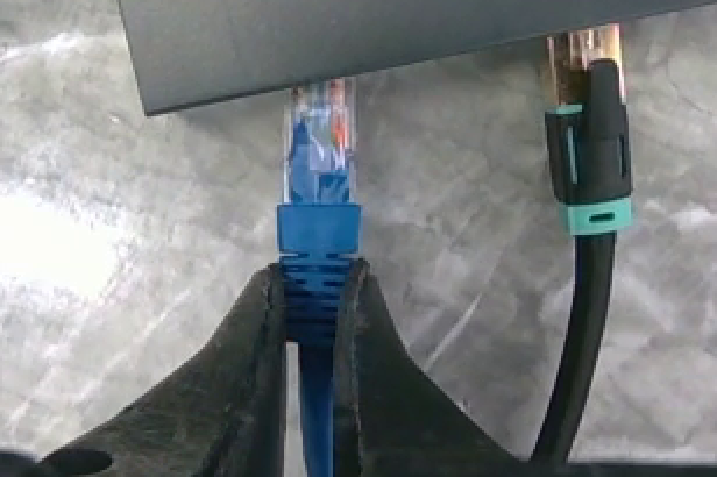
**Looking at the teal-collared connector, how wide is it?**
0.5 in

**Give me the range from the camera to the teal-collared connector.
(1) 2.8 in (2) 6.1 in**
2

**Need the teal-collared connector's length.
(1) 3.9 in (2) 1.9 in (3) 0.9 in**
3

